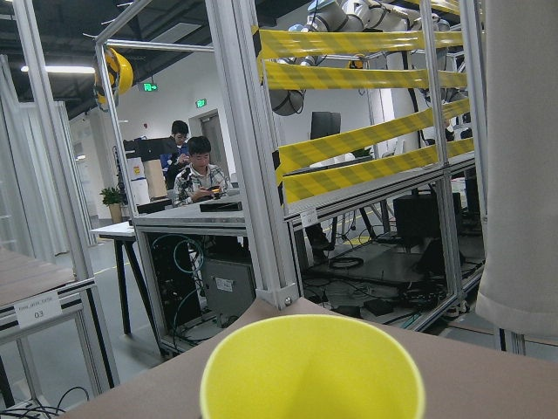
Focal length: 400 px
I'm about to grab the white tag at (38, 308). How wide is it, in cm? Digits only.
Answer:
5.1
